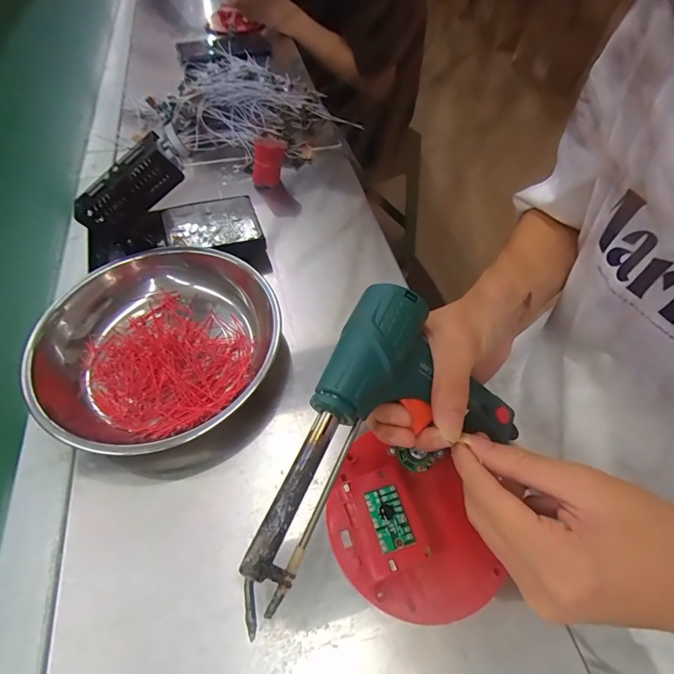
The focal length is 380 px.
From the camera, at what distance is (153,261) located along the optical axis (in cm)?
35.4

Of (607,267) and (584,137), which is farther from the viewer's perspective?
(584,137)

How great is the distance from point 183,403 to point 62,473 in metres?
0.094

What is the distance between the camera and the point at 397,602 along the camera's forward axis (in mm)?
232

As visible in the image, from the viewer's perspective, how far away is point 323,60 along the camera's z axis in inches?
30.23

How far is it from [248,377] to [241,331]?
51 millimetres

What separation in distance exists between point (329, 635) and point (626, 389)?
0.882 ft

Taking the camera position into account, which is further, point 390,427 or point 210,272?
point 210,272

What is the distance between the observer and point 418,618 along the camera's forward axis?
23.1 cm

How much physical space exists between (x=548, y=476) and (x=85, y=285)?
37.3cm

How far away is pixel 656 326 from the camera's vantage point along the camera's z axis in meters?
0.242

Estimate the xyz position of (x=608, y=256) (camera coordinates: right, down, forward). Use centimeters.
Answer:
(18.3, -5.4, 25.9)

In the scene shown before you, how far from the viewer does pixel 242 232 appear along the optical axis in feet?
1.341

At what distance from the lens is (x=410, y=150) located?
3.401ft

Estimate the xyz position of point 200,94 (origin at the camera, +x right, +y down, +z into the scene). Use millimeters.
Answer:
(-170, -302, 478)

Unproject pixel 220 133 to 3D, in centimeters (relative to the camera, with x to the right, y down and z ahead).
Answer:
(-16.1, -28.2, 53.1)

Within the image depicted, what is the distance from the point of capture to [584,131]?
0.292 m

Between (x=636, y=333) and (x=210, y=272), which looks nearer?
(x=636, y=333)

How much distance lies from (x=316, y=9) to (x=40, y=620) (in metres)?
0.985

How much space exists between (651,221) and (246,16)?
2.648 feet

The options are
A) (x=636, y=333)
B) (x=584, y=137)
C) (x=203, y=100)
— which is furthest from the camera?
(x=203, y=100)

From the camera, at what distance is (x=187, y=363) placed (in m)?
0.321

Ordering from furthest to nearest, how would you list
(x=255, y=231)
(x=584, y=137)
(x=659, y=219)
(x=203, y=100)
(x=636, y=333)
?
(x=203, y=100) > (x=255, y=231) > (x=584, y=137) > (x=636, y=333) > (x=659, y=219)
